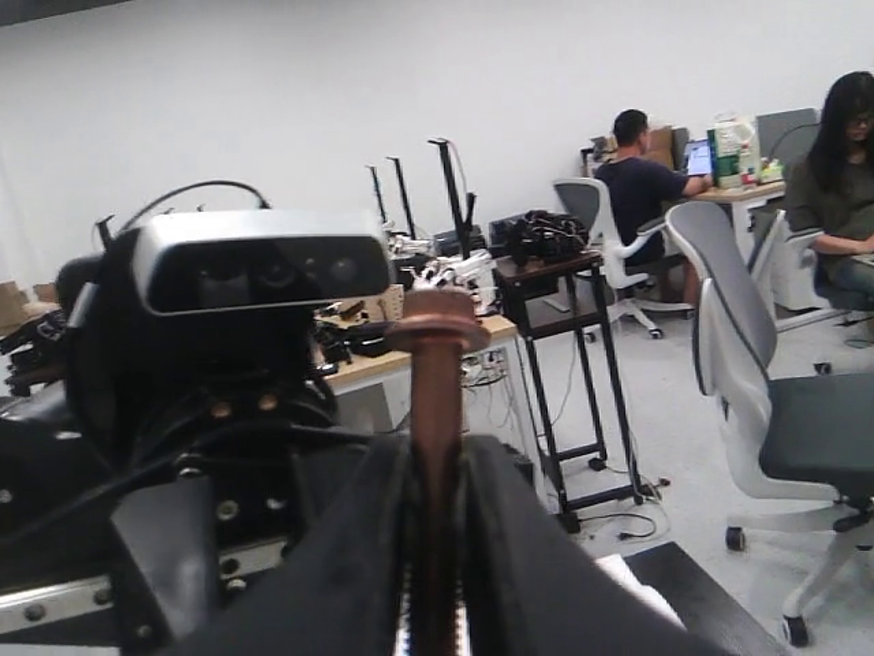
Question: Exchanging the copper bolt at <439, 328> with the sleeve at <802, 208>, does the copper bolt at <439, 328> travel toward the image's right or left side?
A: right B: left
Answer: A

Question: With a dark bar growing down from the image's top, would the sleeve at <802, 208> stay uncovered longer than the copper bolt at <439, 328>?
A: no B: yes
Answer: A

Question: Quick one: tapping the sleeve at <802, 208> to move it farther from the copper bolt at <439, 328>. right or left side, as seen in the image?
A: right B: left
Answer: B

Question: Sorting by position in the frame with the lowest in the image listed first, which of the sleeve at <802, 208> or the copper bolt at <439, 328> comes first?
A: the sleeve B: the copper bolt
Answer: B

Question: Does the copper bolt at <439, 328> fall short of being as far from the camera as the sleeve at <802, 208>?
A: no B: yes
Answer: B

